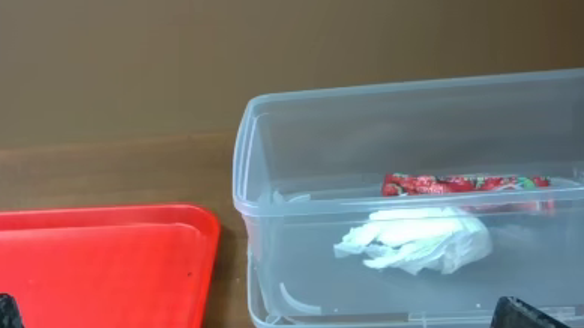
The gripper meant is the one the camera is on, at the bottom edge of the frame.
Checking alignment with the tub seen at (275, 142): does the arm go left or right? Hmm, right.
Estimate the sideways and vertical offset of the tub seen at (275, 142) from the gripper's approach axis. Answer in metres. It's 0.016 metres right and 0.117 metres down in the gripper's frame.
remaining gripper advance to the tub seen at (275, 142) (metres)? It's 0.336 metres.
